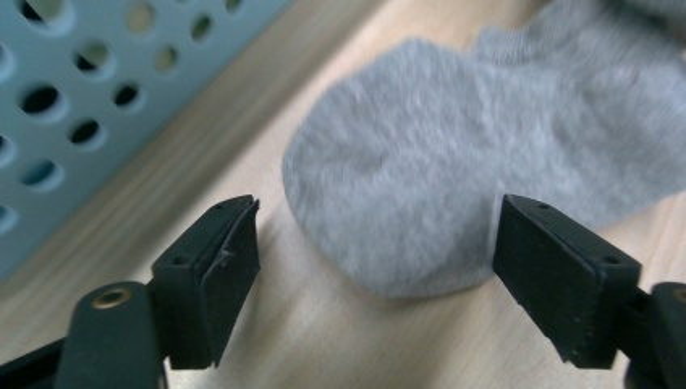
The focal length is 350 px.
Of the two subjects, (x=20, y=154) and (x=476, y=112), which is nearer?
(x=20, y=154)

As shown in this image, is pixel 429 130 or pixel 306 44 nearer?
pixel 429 130

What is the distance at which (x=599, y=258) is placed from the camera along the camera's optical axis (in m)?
0.064

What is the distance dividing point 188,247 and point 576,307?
0.076m

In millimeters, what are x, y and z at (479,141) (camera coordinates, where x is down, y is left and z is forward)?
(-16, -41, 106)

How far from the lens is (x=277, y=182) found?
4.64 inches

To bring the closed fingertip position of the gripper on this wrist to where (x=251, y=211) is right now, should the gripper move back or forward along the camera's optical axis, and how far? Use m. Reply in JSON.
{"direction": "back", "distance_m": 0.023}

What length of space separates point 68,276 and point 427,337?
0.371 feet

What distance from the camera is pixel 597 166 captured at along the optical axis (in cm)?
11.9

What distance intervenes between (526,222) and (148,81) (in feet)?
0.360

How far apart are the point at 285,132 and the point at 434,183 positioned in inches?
2.22

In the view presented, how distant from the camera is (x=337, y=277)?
0.115 metres

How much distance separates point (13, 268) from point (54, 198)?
0.085ft

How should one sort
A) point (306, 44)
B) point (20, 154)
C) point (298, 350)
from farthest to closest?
point (306, 44) → point (298, 350) → point (20, 154)

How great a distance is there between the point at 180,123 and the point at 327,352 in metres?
0.092

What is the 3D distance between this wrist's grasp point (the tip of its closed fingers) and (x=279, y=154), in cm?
4.0

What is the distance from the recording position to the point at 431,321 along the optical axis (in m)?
0.112

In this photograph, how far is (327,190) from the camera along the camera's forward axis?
100 millimetres

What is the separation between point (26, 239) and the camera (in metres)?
0.102

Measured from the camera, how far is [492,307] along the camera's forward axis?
0.360 feet

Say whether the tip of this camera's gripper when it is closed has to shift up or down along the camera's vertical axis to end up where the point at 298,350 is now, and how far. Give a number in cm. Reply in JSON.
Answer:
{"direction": "down", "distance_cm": 4.1}

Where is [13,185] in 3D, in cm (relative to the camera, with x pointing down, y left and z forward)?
(-0.2, 8.5, 8.9)

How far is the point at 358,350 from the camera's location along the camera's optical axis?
10.9 centimetres

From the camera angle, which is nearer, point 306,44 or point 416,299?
point 416,299

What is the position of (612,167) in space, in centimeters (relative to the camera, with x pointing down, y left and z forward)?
(-0.9, -9.3, 12.0)

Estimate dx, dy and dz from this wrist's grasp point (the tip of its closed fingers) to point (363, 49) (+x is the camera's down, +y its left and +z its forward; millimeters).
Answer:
(-64, 2, 24)

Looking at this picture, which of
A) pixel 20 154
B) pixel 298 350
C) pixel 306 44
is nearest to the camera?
pixel 20 154
